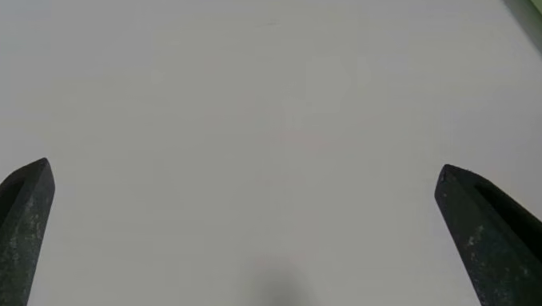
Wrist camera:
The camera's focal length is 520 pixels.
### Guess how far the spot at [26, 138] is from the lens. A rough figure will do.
About 24 centimeters

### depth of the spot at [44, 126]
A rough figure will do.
About 25 centimeters

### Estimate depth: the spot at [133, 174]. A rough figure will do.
About 23 centimeters

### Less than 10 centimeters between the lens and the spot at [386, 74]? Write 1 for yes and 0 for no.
0

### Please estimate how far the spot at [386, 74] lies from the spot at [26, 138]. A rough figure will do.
About 18 centimeters

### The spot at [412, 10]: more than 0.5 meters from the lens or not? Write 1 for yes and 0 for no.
0

